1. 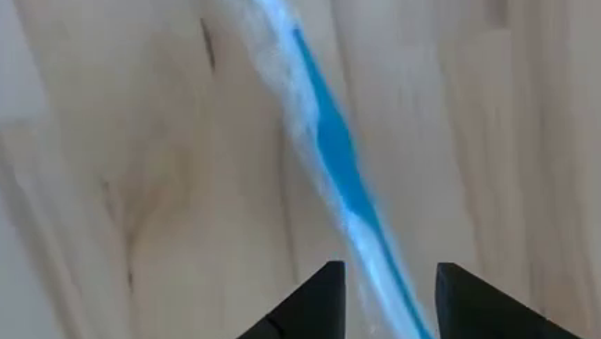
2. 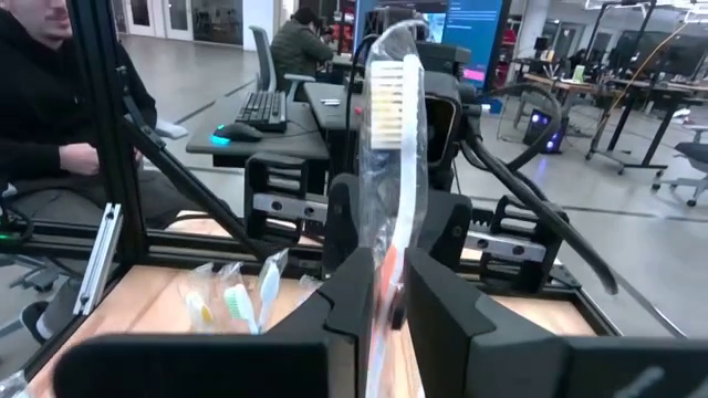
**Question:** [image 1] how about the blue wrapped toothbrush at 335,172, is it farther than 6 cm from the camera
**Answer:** yes

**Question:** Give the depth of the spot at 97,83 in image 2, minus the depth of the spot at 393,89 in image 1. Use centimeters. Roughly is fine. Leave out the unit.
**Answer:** 30

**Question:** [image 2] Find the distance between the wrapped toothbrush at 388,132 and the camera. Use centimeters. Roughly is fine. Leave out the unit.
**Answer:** 12

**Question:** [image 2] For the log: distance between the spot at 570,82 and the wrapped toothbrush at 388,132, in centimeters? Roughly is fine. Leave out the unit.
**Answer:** 524

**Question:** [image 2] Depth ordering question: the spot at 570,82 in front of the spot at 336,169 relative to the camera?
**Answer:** no

